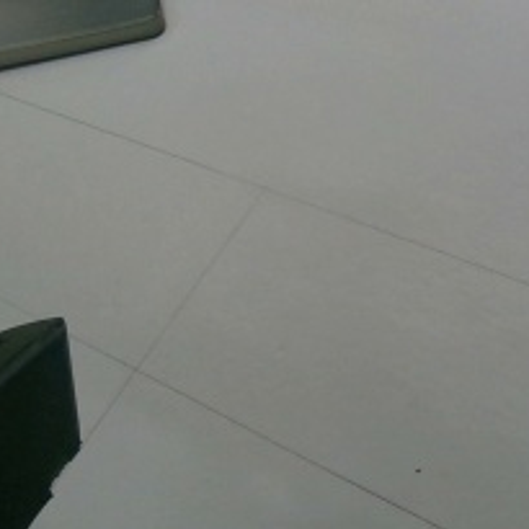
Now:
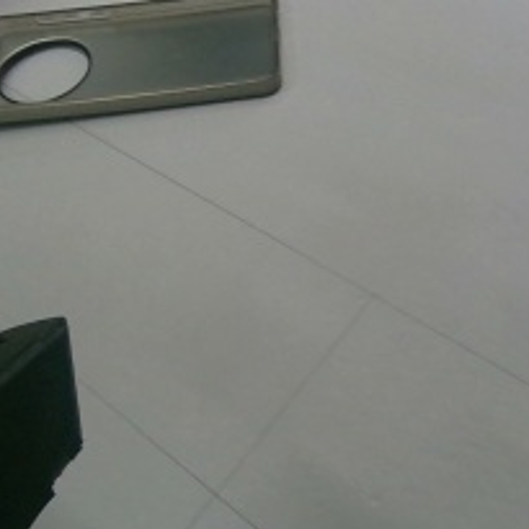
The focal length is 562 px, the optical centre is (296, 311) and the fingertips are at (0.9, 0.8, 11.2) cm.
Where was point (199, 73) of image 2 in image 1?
[84, 21]
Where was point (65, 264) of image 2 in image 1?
out of view
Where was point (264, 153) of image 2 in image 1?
[155, 85]
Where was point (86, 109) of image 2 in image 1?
out of view
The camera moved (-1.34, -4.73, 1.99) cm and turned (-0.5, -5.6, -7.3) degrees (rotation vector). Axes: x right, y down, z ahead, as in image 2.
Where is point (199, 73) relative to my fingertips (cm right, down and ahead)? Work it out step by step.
Match in image 1: (84, 21)
Lens distortion: small
Corrected for the turn = (84, 21) rotated by (0.5, 5.6, 7.3) degrees = (181, 2)
Disparity in y = 2 − 73 = -71 px
Pixels from centre = 2 − 311 = -309 px
Depth = (focal length × move down − pixels from centre × move ahead) / disparity = (562 × (-4.73) − (-309) × 1.99) / (-71) = (-2658.26 − (-614.91)) / (-71) = -2043.35 / (-71) = 28.8 cm
Right of the camera = (x − centre x) × depth / focal length = (199 − 296) × 28.8 / 562 = -5.0 cm
Down from the camera = (y − centre y) × depth / focal length = (73 − 311) × 28.8 / 562 = -12.2 cm
From the fingertips = (right, down, depth) − fingertips = (-5.0, -12.2, 28.8) − (0.9, 0.8, 11.2) = (-5.9, -13.0, 17.6) cm
Between the fingers? no
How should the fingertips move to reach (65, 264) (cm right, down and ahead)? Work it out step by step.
Match in image 1: out of view, so can't triangulate
Estimated depth ≈ 23.9 cm
Right of the camera = (x − centre x) × depth / focal length = (65 − 296) × 23.9 / 562 = -9.8 cm
Down from the camera = (y − centre y) × depth / focal length = (264 − 311) × 23.9 / 562 = -2.0 cm
From the fingertips = (right, down, depth) − fingertips = (-9.8, -2.0, 23.9) − (0.9, 0.8, 11.2) = (-10.7, -2.8, 12.7) cm
Between the fingers? no
